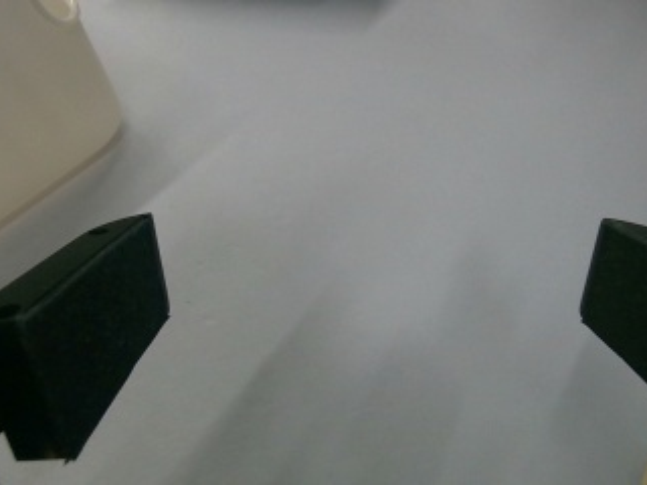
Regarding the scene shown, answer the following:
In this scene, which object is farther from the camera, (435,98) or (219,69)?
(219,69)

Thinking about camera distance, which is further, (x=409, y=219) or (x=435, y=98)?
(x=435, y=98)

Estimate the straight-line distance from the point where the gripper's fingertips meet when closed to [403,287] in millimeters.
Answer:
32

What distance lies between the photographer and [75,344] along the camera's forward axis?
0.07 m

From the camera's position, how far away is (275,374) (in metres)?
0.13

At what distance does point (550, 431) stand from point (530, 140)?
11.1cm

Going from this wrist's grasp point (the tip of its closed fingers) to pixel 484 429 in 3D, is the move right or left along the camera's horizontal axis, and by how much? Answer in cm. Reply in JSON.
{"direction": "right", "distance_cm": 2.9}

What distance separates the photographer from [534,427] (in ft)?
0.38

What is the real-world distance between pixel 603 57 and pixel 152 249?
214 mm

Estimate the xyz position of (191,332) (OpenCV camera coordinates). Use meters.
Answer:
(-0.042, 0.028, 0.141)

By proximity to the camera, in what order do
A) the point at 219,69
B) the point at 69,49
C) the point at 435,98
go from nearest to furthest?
1. the point at 69,49
2. the point at 435,98
3. the point at 219,69

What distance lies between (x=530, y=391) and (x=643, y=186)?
9.3 cm

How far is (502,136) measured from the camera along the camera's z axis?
0.573ft

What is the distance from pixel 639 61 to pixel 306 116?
6.08 inches

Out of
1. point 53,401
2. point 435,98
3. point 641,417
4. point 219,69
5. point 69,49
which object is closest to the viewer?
point 53,401

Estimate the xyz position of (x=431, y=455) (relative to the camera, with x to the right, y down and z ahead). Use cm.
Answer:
(2.9, 5.6, 11.4)

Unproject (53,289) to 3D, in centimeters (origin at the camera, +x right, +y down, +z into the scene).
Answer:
(-3.9, 0.7, 6.4)

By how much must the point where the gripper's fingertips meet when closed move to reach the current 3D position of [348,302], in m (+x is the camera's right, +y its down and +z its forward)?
(-0.007, 0.012, 0.028)

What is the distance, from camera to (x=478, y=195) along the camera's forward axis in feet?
0.53

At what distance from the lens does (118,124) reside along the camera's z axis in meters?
0.19

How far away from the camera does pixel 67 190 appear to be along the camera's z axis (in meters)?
0.18

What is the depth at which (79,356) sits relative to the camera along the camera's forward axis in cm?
6.8

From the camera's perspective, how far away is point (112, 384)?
0.08m

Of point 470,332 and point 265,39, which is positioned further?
point 265,39

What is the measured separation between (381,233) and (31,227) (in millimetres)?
132

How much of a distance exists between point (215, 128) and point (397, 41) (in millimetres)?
100

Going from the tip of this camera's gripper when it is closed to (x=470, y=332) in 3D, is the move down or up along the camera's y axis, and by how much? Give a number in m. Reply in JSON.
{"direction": "down", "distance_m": 0.020}
